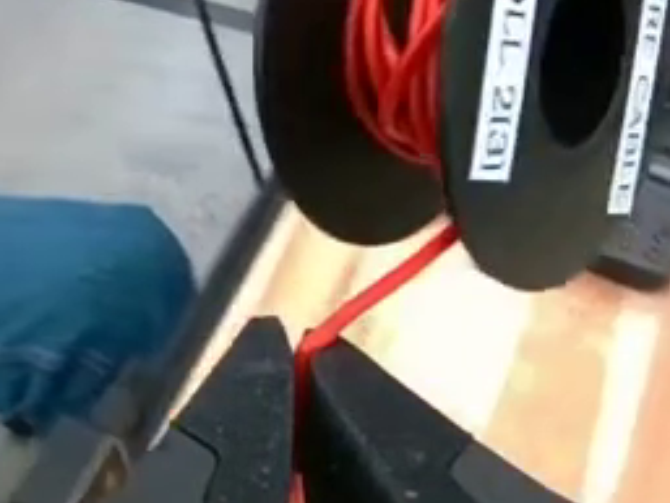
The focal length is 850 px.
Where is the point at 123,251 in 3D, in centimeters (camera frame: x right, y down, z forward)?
(-14.3, 0.0, 55.5)

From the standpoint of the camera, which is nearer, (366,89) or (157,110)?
(366,89)

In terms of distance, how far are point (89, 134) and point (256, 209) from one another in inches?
46.41

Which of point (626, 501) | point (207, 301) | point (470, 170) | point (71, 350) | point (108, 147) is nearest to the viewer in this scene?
point (470, 170)

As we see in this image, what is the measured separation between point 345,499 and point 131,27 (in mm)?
1818

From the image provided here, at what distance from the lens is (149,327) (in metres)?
0.557

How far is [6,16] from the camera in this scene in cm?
177.8

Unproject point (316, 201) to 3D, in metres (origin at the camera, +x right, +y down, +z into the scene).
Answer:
(-0.003, -0.008, 0.129)

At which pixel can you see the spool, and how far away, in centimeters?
(525, 29), 11.3 centimeters

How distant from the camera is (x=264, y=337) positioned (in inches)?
3.99

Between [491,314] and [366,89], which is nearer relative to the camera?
[366,89]

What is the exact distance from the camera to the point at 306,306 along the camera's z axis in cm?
44.4

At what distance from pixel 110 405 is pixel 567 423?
0.210m

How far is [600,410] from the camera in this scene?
1.373ft

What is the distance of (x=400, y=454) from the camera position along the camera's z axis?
0.240 feet

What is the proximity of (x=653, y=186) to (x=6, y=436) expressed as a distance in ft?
3.114

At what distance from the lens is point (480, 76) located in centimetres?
10.9

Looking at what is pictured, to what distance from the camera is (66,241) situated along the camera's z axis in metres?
0.554
